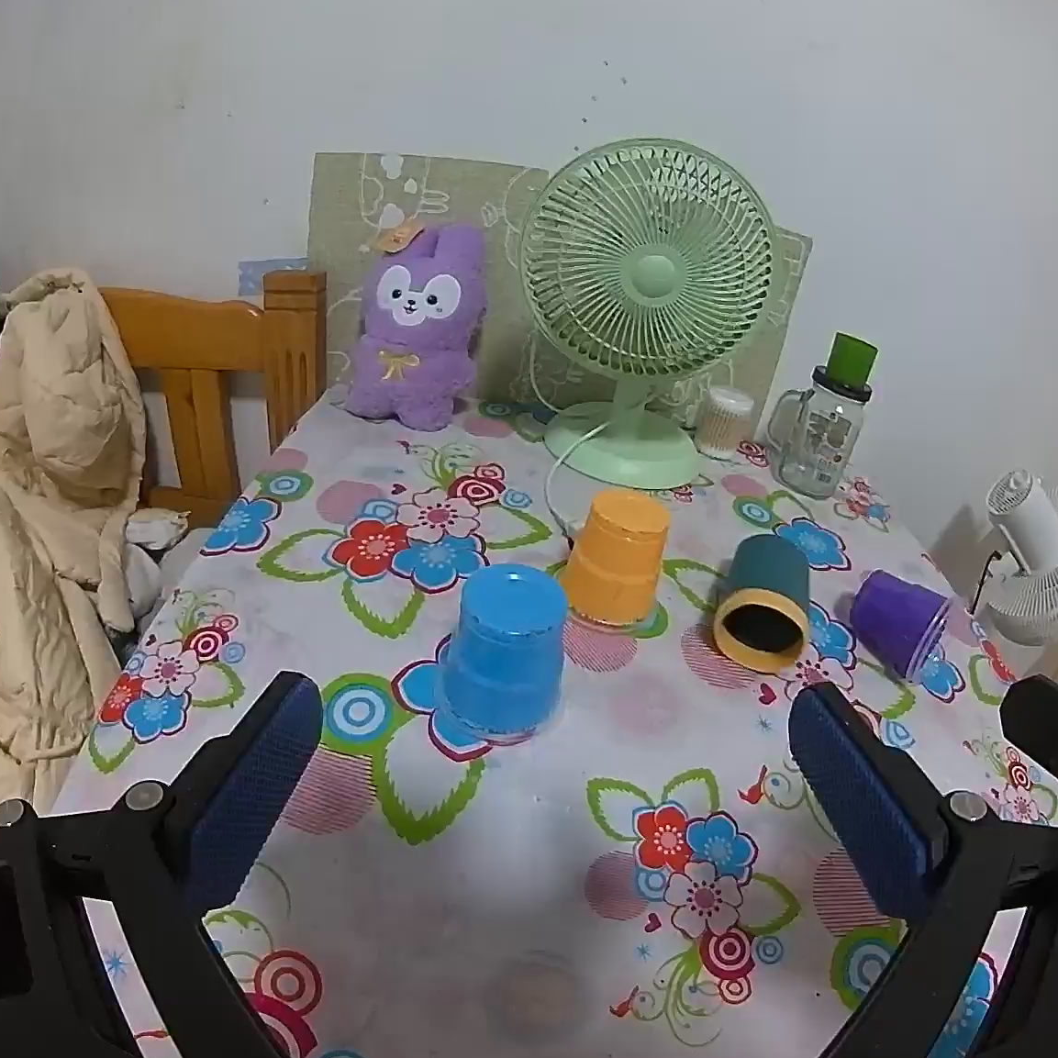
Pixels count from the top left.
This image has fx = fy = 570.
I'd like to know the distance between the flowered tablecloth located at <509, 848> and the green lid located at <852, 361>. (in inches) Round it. Approximately 22 in
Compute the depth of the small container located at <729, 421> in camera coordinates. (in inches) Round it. Approximately 25 in
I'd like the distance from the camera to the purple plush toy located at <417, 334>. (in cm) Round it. Approximately 55 cm
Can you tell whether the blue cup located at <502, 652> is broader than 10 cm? Nope
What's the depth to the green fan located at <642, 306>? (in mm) Approximately 427 mm
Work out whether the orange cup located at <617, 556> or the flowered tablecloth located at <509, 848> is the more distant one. The orange cup
